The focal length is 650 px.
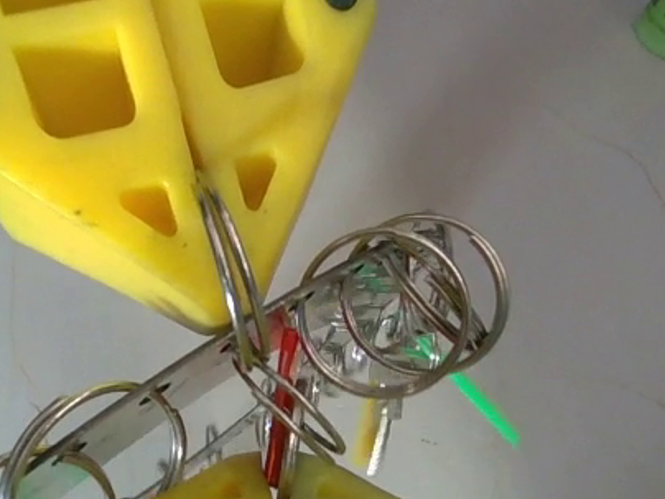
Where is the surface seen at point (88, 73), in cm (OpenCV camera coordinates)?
(-2.6, -1.9, 6.7)

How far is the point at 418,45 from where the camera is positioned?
0.422 metres

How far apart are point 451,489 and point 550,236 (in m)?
0.152

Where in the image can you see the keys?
(279, 409)

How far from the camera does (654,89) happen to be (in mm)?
442

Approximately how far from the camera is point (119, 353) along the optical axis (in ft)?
0.913

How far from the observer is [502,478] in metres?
0.284

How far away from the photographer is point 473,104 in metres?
0.402

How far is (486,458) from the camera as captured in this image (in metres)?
0.287

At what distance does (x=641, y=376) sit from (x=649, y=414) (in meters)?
0.019

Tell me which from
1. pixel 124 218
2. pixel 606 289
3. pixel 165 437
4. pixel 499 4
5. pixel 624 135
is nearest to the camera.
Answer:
pixel 124 218

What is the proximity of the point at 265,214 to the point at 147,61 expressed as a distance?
0.81 inches

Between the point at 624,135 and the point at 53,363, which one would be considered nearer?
the point at 53,363

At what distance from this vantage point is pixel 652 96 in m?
0.438

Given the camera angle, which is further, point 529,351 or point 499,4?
point 499,4

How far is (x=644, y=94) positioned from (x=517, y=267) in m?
0.177

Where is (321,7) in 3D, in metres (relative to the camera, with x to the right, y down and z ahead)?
(-0.001, -0.028, 0.074)

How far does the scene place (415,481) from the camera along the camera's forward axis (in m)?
0.275
